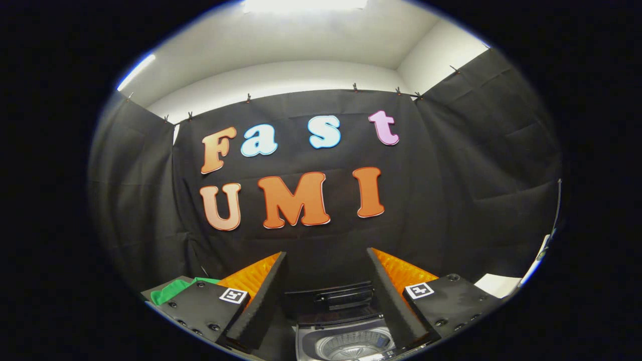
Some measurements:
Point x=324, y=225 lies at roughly 846 mm from the camera.
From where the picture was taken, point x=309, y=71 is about 1219 mm away.
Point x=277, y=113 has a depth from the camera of 980 mm.
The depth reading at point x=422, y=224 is 854 mm.
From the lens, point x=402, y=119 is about 1030 mm away.
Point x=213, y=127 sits 967 mm from the camera.
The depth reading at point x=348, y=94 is 1043 mm.
